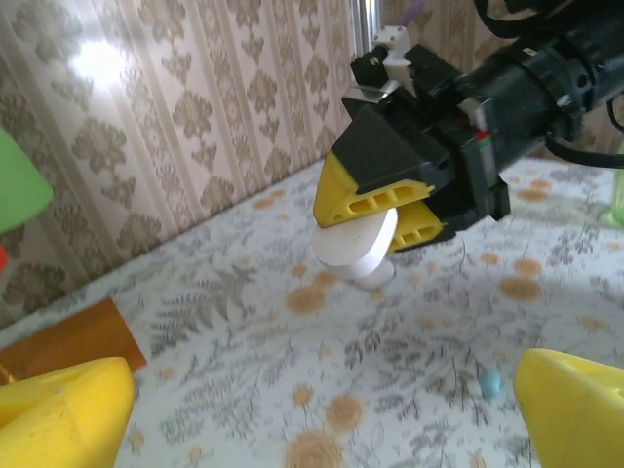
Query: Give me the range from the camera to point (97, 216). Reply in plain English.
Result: From where the picture was taken, point (97, 216) is about 50.7cm away.
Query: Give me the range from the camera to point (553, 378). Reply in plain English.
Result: From where the picture was taken, point (553, 378) is about 7.8cm away.
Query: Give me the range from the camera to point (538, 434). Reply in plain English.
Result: From where the picture was taken, point (538, 434) is about 8.0cm away.
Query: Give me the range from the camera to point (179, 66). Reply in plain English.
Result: From where the picture was taken, point (179, 66) is about 54.1cm away.
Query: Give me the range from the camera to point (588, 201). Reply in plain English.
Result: From where the picture was taken, point (588, 201) is about 50.4cm away.
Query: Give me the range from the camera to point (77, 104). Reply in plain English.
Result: From where the picture was taken, point (77, 104) is about 46.0cm away.
